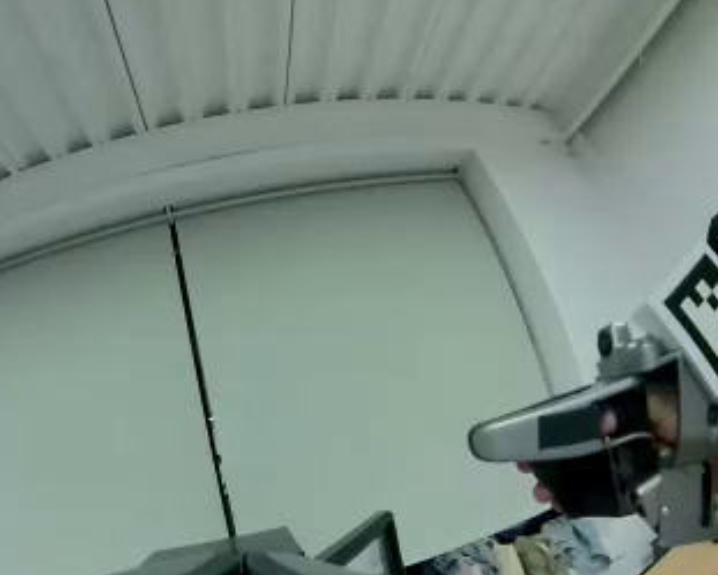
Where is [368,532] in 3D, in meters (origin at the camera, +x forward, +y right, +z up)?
(0.682, 0.053, -0.539)

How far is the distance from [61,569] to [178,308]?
55.20 inches

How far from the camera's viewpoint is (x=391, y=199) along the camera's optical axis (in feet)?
7.207

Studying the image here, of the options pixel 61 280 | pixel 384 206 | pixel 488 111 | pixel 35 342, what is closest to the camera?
pixel 35 342

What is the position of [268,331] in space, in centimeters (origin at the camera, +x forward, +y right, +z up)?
(161.1, -41.6, -19.9)

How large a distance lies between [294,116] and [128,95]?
0.871 m

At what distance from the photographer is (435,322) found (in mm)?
1887

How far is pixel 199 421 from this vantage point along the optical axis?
1.335 metres

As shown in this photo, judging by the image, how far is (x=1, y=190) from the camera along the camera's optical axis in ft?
4.276

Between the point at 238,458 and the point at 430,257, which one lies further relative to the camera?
the point at 430,257

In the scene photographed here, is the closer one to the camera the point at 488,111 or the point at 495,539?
the point at 495,539

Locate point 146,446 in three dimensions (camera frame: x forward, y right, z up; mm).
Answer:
(1209, -901, -675)

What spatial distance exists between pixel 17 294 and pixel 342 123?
6.745ft

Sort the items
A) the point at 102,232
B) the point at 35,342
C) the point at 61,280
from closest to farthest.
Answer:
the point at 35,342
the point at 61,280
the point at 102,232

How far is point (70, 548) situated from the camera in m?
0.875

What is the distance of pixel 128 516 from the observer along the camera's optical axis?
1041mm

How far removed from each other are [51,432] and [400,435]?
166.9 cm

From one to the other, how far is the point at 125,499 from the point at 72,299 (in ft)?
3.556

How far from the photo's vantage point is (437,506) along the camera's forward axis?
1459 mm

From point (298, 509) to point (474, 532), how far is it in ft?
2.846

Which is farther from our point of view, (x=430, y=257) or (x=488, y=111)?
(x=488, y=111)

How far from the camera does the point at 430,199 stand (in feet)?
7.494

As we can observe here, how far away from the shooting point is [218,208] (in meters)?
1.853
